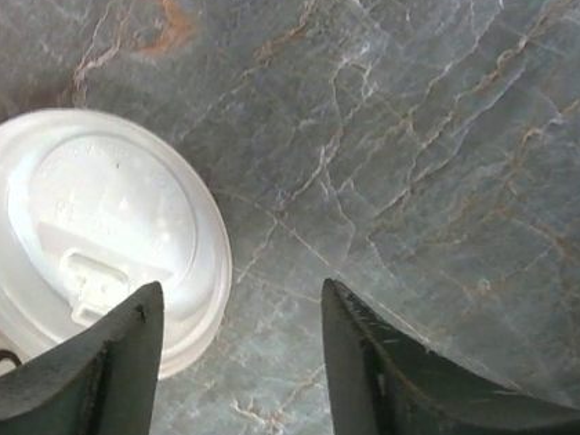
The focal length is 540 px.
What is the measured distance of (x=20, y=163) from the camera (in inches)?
6.24

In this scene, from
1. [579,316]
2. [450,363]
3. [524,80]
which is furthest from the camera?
[579,316]

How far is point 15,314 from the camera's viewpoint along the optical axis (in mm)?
176

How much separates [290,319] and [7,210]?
9.8cm

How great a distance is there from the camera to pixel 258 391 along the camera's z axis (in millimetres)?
197

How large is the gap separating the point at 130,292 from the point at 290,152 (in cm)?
7.1

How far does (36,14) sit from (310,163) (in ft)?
0.29

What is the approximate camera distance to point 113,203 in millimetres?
164

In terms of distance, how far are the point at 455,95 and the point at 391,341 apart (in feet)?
0.23

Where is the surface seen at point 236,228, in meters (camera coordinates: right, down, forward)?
(-0.017, 0.003, 0.168)

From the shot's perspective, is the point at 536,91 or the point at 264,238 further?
the point at 264,238

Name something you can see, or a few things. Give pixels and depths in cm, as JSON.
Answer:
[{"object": "white-lidded cup", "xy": [91, 231], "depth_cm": 16.9}]

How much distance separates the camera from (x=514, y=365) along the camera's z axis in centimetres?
17.1

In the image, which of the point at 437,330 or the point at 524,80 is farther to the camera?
the point at 437,330

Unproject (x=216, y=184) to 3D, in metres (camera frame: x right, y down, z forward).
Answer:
(-0.022, -0.010, 0.163)

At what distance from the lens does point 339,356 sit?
0.12 m

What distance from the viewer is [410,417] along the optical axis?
0.07 metres

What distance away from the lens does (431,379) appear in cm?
8.4
